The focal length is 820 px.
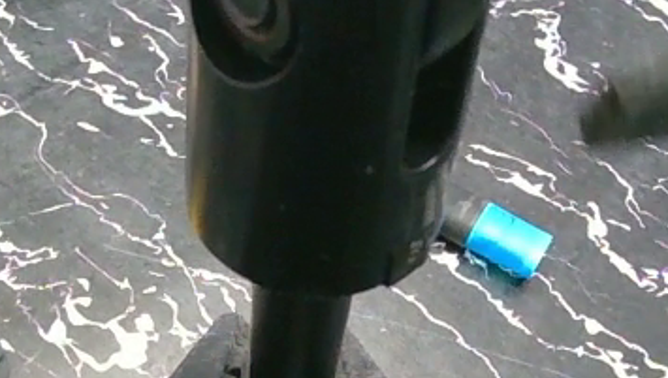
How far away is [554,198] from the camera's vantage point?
1.322 ft

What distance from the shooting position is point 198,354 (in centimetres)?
12.3

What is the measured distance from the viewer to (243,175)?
80 millimetres

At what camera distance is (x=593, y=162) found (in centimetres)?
42.3

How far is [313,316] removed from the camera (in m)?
0.097

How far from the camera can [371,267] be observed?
0.286 ft

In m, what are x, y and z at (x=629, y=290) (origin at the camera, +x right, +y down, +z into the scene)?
(0.135, 0.047, 0.377)

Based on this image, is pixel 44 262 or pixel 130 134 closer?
pixel 44 262

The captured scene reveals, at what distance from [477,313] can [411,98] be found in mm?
289

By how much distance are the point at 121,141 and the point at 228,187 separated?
1.009 ft

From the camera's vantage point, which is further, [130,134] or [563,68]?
[563,68]

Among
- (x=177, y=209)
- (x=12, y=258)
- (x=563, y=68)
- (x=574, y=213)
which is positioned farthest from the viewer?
(x=563, y=68)

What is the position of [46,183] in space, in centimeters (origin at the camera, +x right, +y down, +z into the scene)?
(-12.7, -0.2, 35.4)

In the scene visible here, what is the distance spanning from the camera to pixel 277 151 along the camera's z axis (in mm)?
78

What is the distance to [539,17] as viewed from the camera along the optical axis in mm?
490

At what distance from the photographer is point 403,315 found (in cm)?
34.5

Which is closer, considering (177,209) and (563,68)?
(177,209)

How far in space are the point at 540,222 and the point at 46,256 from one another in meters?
0.226

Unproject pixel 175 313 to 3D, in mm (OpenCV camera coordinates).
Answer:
(-64, 51, 326)

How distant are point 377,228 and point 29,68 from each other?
351mm

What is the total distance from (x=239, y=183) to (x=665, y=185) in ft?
1.267

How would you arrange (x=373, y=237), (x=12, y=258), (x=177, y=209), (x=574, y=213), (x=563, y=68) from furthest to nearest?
1. (x=563, y=68)
2. (x=574, y=213)
3. (x=177, y=209)
4. (x=12, y=258)
5. (x=373, y=237)

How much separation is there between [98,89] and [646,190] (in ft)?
0.909
